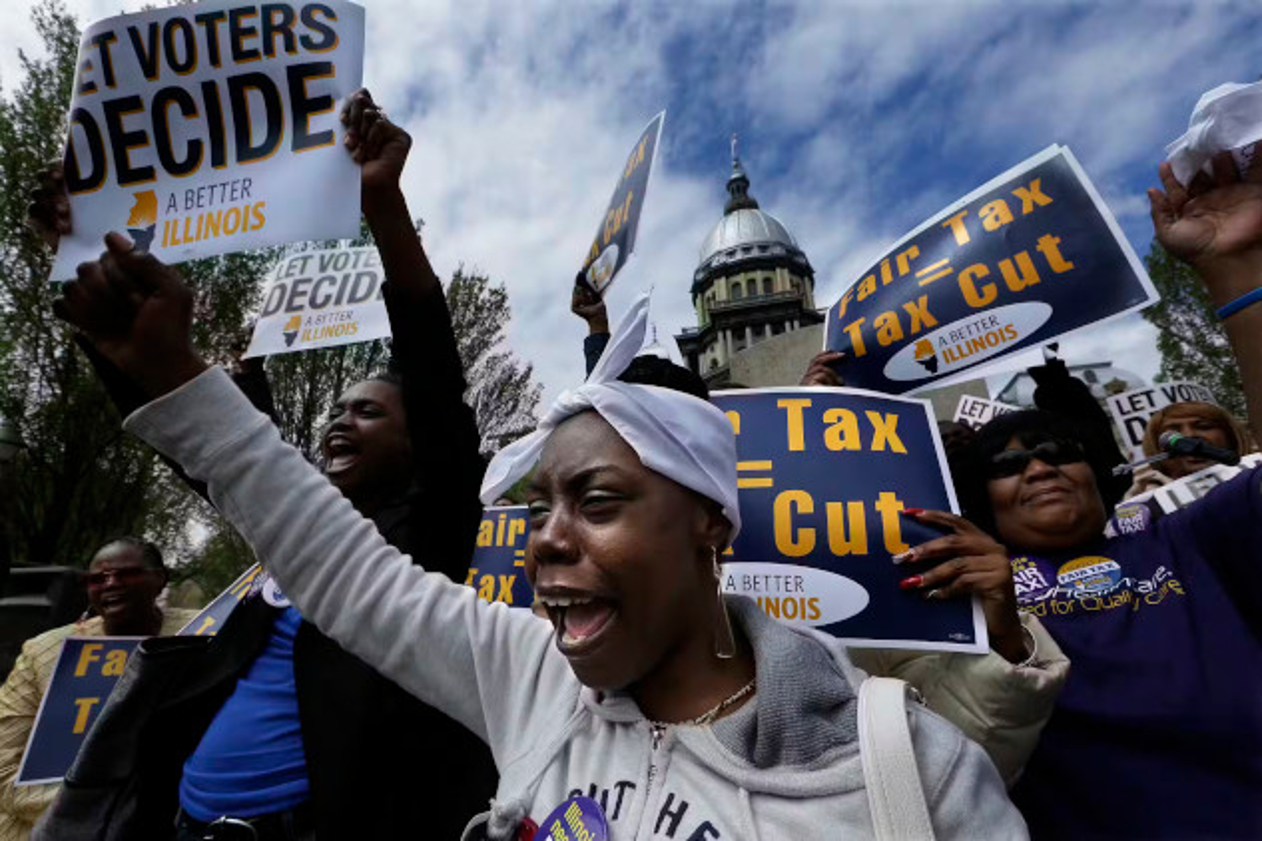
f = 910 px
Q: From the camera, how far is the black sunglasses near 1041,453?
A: approximately 134.8cm
